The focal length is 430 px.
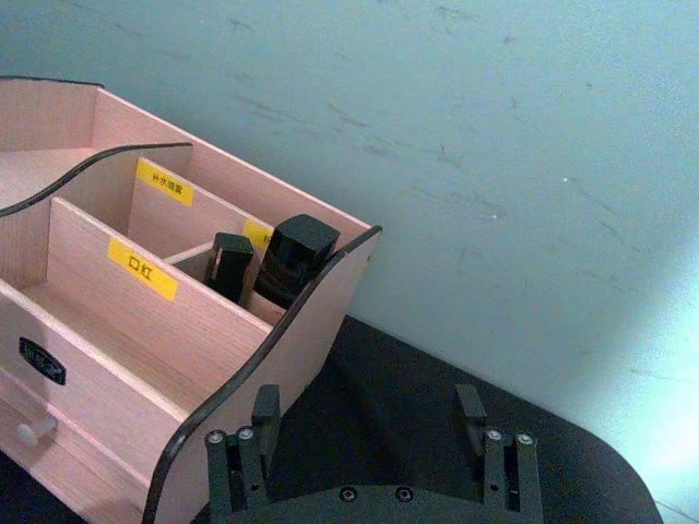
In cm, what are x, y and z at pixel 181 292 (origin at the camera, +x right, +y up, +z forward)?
(-8.7, -1.6, 22.7)

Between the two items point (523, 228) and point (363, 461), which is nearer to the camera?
point (363, 461)

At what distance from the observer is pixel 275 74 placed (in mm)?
390

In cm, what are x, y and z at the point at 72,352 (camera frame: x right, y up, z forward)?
(-11.9, -3.9, 18.5)

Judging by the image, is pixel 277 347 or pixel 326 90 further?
pixel 326 90

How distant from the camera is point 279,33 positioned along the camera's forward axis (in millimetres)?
376

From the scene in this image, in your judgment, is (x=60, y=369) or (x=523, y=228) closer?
(x=60, y=369)

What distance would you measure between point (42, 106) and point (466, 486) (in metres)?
0.430

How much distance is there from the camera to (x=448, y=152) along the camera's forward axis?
37.2 cm

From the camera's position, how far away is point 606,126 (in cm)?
33.2

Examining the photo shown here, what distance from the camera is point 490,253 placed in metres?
0.393

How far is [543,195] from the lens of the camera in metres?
0.363

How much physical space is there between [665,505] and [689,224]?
29.6cm

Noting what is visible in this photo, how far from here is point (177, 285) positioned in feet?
0.746

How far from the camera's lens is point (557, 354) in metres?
0.408

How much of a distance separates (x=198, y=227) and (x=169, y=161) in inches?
2.72

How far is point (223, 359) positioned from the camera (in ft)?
0.753

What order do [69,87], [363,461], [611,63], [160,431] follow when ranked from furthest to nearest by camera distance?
[69,87]
[611,63]
[363,461]
[160,431]

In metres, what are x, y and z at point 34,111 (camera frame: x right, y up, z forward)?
(-0.238, 0.115, 0.324)

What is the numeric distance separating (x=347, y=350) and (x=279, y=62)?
0.268m

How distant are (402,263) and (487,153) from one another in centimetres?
12.8

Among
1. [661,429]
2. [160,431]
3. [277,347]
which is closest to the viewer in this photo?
[160,431]

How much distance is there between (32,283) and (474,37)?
0.358 metres
